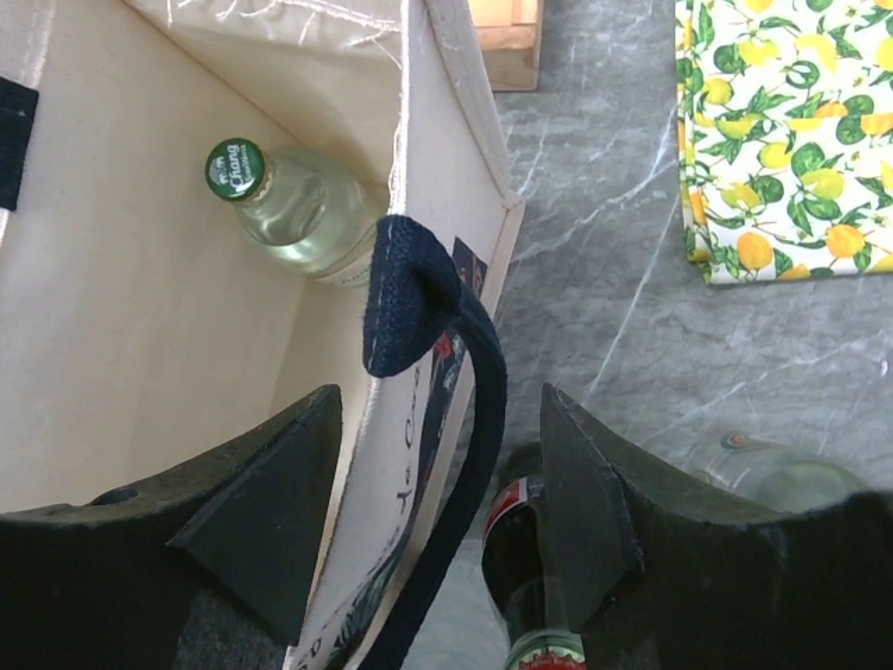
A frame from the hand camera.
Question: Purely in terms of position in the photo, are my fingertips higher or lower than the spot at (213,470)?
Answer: Higher.

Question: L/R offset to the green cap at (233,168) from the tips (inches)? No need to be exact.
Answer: 3 inches left.

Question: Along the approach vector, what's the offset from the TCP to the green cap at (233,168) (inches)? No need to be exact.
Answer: 5 inches.

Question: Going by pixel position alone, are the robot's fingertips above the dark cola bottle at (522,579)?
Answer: Yes.

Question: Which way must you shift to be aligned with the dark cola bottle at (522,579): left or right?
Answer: Right.

